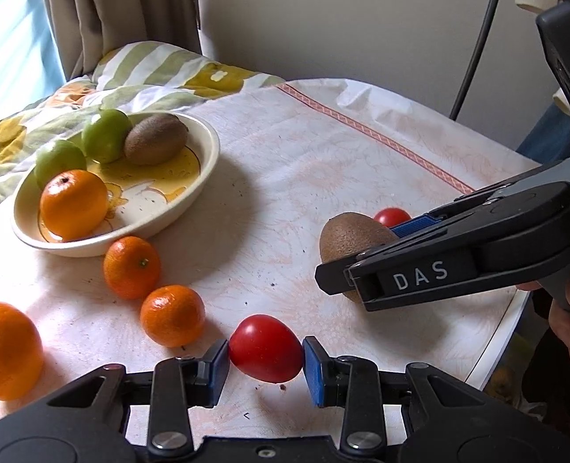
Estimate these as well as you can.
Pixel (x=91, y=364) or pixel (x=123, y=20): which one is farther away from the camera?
It's pixel (x=123, y=20).
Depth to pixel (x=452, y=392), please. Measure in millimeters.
Its depth is about 78 millimeters.
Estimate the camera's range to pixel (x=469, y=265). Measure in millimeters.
I'd say 86 millimeters.
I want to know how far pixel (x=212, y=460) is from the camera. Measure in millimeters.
Approximately 51 millimeters.
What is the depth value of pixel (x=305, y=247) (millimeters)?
Maybe 239 millimeters.
